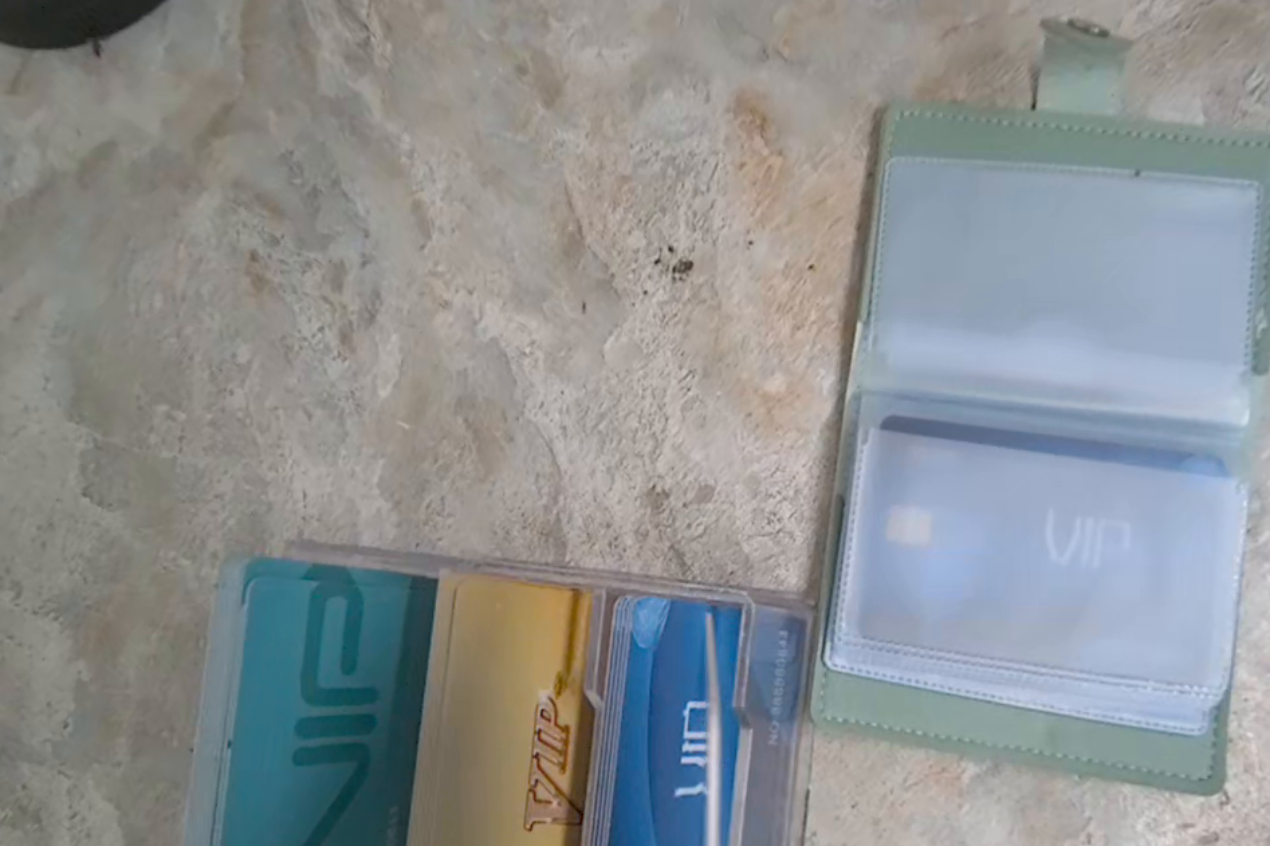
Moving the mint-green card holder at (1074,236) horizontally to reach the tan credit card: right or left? left
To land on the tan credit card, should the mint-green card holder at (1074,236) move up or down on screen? down
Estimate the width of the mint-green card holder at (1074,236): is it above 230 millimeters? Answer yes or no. no
